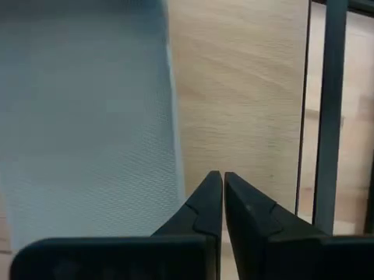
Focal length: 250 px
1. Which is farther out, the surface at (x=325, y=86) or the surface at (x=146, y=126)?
It's the surface at (x=146, y=126).
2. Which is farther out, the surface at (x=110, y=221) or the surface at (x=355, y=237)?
It's the surface at (x=110, y=221).
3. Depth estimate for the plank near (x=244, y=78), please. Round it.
Maybe 15 centimetres.
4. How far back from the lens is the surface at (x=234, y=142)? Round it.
It's 15 centimetres away.
